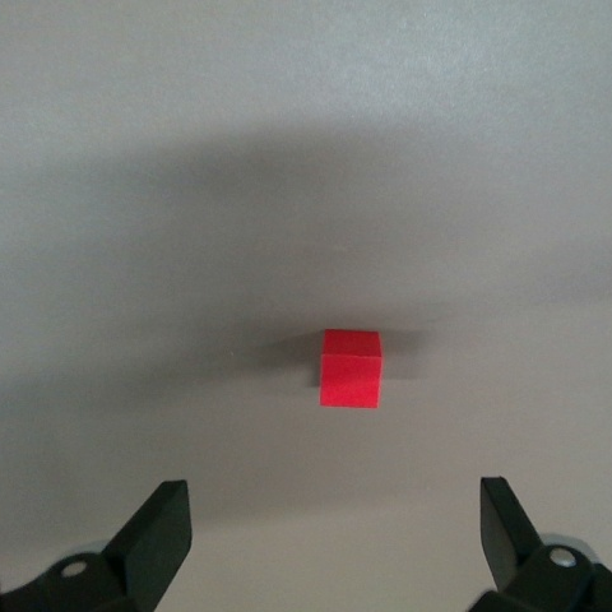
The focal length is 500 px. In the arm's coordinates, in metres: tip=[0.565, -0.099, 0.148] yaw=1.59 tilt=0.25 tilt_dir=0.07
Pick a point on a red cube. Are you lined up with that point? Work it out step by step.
Red cube: pixel (353, 353)
Where the gripper would land: (345, 316)
Error right in the image ≈ 0.005 m
Error up in the image ≈ -0.012 m
Image right, in the arm's axes = (cos(yaw), sin(yaw)) = (cos(1.59), sin(1.59)) = (-0.019, 1.000)
Image up, in the arm's axes = (-sin(yaw), cos(yaw)) = (-1.000, -0.019)
Move = error right × image right + error up × image up = 0.005 × (-0.019, 1.000) + (-0.012) × (-1.000, -0.019) = (0.012, 0.005) m
Target = tip + move = (0.565, -0.099) + (0.012, 0.005) = (0.577, -0.094) m
Distance to move = √(0.012² + 0.005²) = 0.013 m
Lined up (within 0.02 m)? 0.013 < 0.02, so yes
